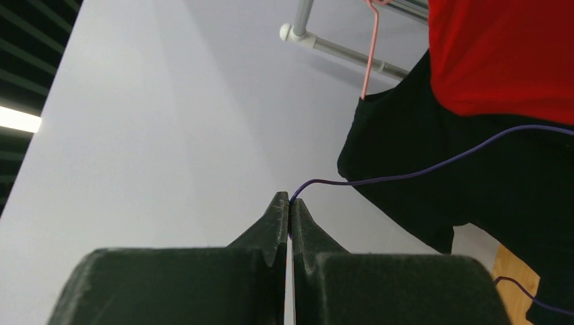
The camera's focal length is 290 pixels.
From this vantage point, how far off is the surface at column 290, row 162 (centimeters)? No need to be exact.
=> 57
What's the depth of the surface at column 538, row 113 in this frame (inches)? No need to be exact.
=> 14
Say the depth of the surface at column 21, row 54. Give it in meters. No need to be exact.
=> 1.70
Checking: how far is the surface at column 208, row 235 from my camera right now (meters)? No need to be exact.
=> 0.55
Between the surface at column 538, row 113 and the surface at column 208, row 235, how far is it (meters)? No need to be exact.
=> 0.53
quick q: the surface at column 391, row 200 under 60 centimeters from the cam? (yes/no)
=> yes
